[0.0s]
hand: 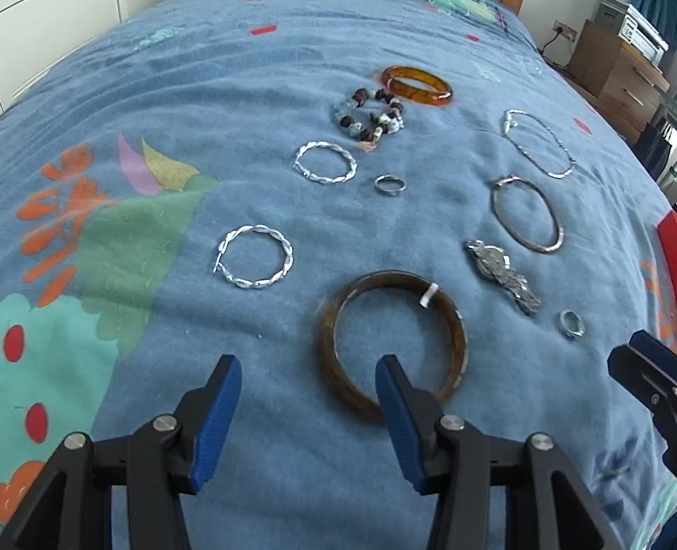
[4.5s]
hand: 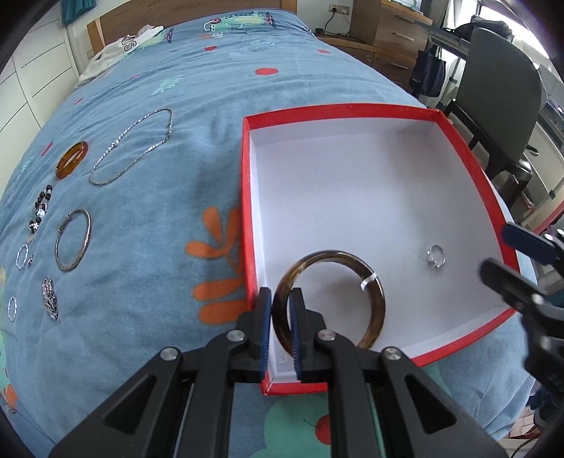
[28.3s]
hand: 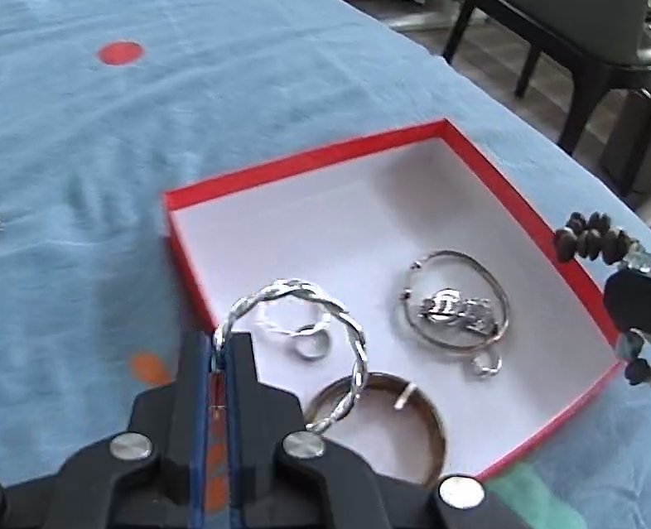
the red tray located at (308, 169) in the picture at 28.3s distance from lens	31.0 centimeters.
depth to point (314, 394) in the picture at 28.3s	25.1 centimeters.
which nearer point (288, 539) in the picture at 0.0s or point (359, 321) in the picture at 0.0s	Point (288, 539) in the picture at 0.0s.
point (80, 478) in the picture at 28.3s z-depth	6.8 centimeters.
